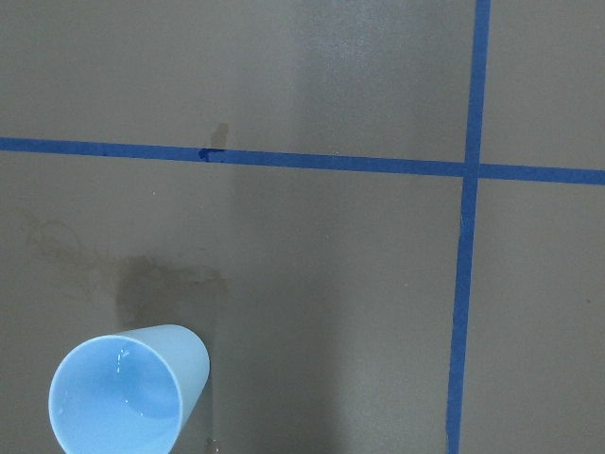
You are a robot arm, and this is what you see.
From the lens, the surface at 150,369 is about 12.2 inches away.
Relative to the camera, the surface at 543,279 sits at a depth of 11.6 inches.
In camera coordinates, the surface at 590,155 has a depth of 11.5 inches.
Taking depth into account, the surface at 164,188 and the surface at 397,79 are 7.2 inches apart.
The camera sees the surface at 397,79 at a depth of 12.0 inches.
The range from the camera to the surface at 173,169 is 12.5 inches.
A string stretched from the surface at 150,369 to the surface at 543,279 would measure 11.0 inches.
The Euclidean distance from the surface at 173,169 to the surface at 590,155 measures 11.4 inches.
